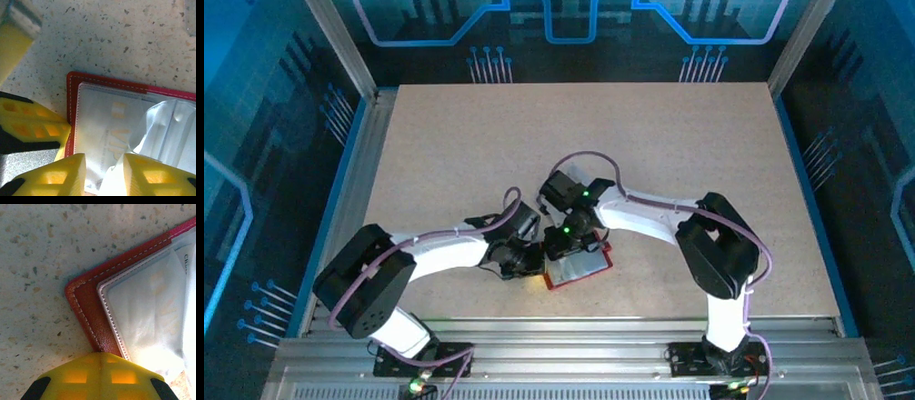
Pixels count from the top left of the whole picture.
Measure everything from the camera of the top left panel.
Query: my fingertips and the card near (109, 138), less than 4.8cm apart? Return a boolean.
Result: true
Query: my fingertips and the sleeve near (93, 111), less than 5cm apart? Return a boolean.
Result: true
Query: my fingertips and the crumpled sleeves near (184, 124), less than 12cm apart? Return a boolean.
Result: true
